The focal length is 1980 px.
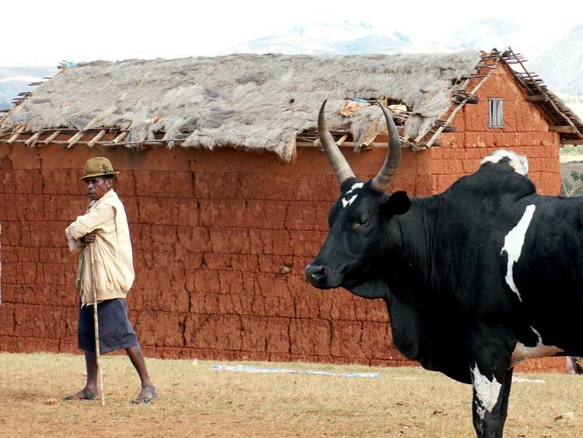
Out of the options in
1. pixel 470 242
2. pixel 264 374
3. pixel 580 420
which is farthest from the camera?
pixel 264 374

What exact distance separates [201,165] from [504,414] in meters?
12.6

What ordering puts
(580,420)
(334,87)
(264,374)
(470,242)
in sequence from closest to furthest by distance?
(470,242)
(580,420)
(264,374)
(334,87)

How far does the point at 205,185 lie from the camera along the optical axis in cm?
2351

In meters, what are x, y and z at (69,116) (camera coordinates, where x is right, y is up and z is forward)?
(-2.80, 1.30, 25.02)

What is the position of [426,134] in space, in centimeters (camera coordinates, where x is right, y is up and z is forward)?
(145, 90, 2128)

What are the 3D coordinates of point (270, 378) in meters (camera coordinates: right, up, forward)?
(-0.20, -1.50, 18.62)

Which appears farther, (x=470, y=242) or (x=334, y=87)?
(x=334, y=87)

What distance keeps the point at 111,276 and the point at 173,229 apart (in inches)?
369

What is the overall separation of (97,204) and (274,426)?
232cm

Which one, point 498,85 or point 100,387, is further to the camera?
point 498,85

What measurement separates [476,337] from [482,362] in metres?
0.15

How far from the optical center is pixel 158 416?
1395 cm

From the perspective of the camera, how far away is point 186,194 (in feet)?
77.8

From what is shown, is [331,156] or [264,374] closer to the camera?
[331,156]

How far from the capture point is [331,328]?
22.5 meters

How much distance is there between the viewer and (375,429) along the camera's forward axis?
13298 millimetres

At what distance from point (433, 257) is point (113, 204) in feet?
12.7

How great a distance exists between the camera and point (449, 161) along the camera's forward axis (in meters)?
22.1

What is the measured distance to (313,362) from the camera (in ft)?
74.2

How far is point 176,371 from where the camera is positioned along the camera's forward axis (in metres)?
19.1

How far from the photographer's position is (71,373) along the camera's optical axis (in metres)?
17.9

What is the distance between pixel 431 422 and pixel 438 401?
203 cm
